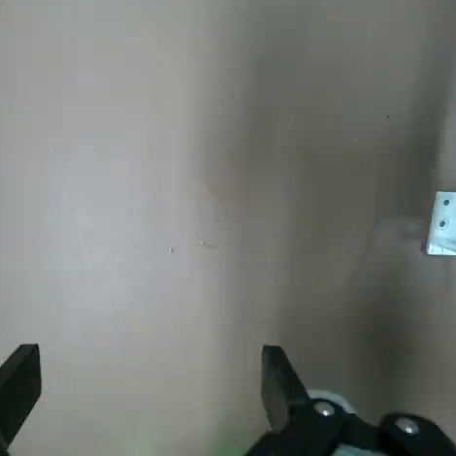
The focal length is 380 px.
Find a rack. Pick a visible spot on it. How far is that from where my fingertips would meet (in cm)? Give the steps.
Where the fingertips would meet: pixel (153, 350), depth ≈ 15.6 cm
Rack: pixel (455, 224), depth ≈ 57.4 cm
Forward = object depth - fingertip depth = 57.4 - 15.6 = 41.8 cm
Right of the fingertips ≈ 44.2 cm
Down from the fingertips ≈ -5.7 cm
Straight-line distance = sqrt(forward^2 + right^2 + down^2) = sqrt(41.8^2 + 44.2^2 + (-5.7)^2) = 61.1 cm
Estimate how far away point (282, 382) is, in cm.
11.1
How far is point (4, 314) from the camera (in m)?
0.62
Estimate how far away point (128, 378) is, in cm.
64.5
